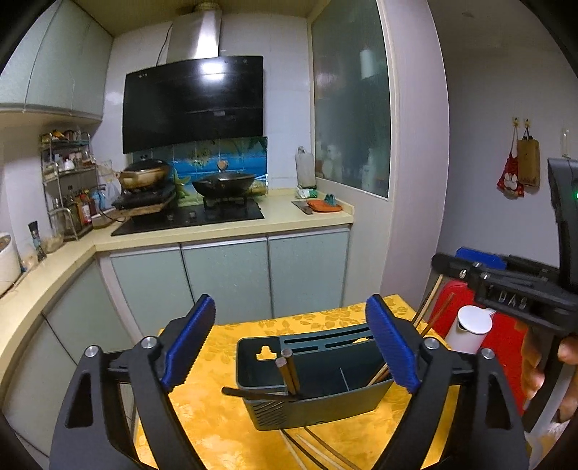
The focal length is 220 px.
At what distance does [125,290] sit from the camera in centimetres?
82.3

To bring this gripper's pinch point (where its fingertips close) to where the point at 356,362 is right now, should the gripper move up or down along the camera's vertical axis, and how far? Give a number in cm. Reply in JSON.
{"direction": "down", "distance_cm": 13.7}

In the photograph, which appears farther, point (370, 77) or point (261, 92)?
point (261, 92)

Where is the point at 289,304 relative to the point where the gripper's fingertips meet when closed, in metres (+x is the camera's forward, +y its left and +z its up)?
(0.950, -0.008, -0.288)

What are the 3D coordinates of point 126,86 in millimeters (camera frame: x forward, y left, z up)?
(794, 944, 896)

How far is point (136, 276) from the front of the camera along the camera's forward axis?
2.680 feet

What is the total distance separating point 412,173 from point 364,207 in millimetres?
265

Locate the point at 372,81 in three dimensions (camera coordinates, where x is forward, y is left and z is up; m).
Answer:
(0.657, -0.327, 0.616)

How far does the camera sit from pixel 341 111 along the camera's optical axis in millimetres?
944

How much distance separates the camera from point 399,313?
20.16 inches

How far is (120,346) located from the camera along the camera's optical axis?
782 millimetres

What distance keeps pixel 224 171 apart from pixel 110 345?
3.399ft

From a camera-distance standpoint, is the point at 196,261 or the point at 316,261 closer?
the point at 196,261

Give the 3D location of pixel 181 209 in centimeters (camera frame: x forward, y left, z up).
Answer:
(110.6, 57.8, 16.6)

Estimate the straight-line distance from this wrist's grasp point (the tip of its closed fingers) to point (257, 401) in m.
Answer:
0.18

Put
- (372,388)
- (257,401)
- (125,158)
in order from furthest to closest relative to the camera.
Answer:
1. (125,158)
2. (372,388)
3. (257,401)

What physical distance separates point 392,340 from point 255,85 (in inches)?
52.70

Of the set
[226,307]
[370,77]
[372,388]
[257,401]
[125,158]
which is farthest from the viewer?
[125,158]

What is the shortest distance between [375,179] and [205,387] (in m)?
0.84

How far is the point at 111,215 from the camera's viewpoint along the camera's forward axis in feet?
3.12

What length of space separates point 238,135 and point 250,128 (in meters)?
0.08

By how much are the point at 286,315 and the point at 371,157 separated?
0.84 meters

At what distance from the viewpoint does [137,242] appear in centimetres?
77.0

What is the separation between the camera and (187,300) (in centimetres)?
92.5

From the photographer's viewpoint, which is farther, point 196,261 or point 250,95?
point 250,95

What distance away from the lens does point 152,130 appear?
964 mm

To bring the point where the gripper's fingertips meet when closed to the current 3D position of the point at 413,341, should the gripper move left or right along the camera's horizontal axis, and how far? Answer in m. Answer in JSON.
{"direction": "right", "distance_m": 0.053}
